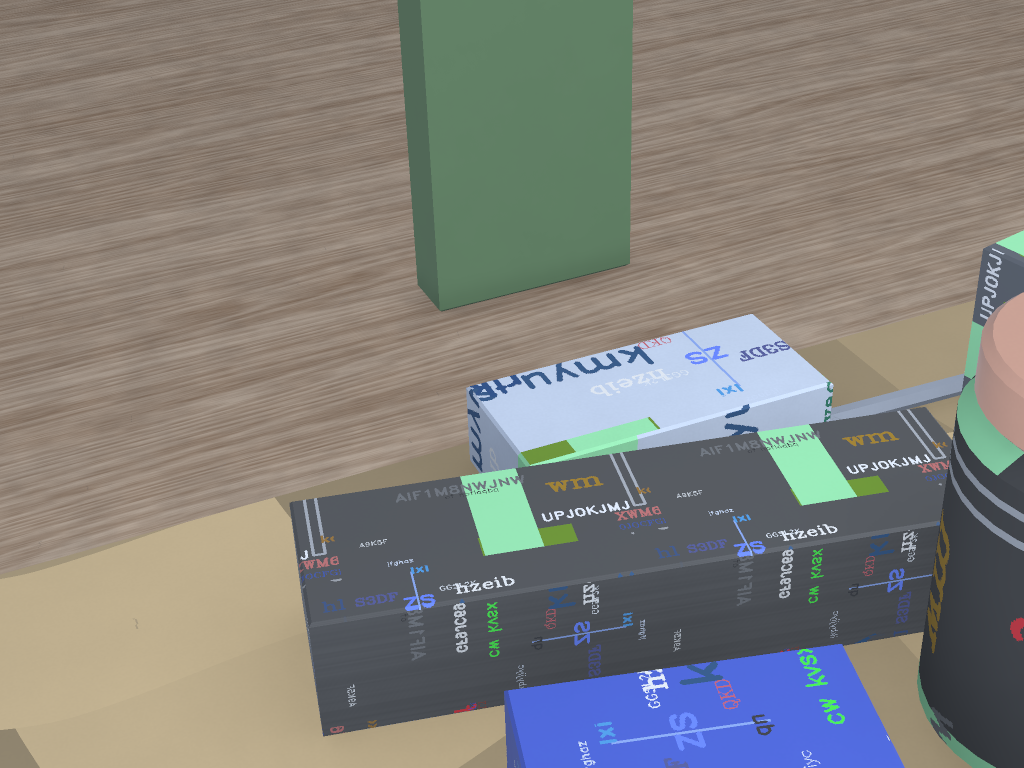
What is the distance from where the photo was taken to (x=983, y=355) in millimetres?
316

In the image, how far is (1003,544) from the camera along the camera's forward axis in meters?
0.32

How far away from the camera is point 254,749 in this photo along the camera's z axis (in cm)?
36.6

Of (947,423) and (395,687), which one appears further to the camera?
(947,423)

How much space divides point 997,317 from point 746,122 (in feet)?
6.76

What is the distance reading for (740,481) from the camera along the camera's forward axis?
390 mm

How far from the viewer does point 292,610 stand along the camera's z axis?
1.338 ft

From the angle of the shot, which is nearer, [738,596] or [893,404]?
[738,596]

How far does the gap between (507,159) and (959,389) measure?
136.8 centimetres

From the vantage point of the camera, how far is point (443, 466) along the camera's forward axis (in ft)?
1.51

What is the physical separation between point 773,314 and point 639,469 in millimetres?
1491

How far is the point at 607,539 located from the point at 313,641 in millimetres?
73

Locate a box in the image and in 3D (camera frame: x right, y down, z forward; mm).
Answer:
[646,397], at (38, 4, 439)

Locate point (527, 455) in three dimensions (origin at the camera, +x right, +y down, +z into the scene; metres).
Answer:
(0.004, 0.019, 0.417)

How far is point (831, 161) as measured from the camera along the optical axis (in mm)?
2209

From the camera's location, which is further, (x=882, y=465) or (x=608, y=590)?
(x=882, y=465)

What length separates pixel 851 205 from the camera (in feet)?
6.86

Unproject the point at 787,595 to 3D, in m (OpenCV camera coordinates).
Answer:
(0.066, 0.051, 0.376)
